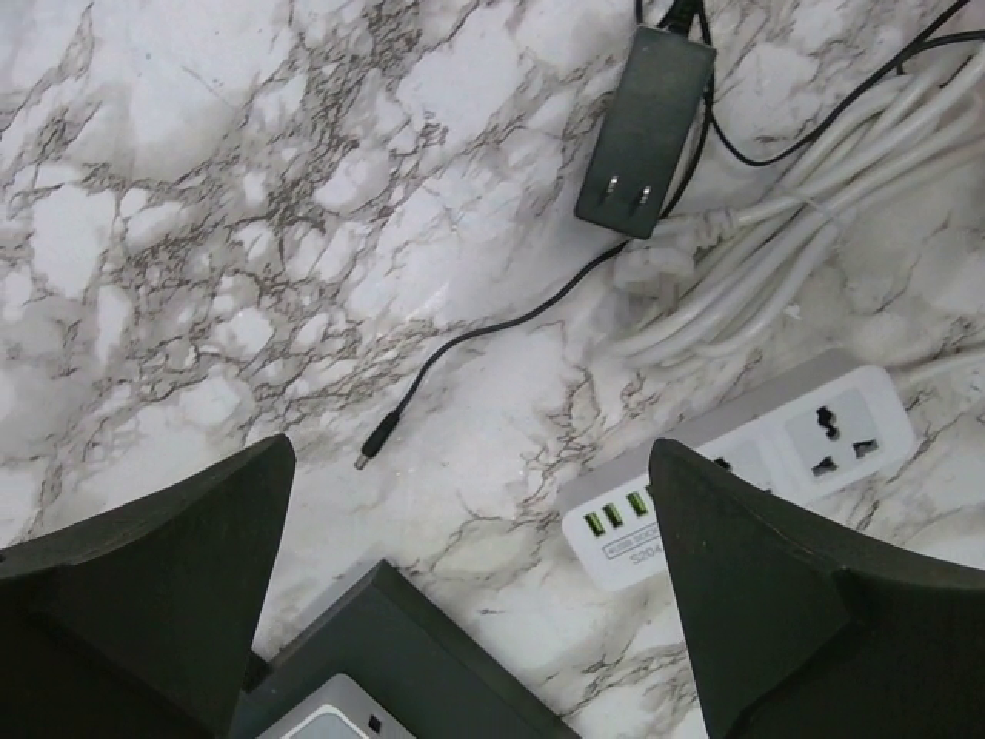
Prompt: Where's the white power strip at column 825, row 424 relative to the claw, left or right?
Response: Right

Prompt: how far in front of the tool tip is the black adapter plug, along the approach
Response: 5.3 in

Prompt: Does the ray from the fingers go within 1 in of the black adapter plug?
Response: No

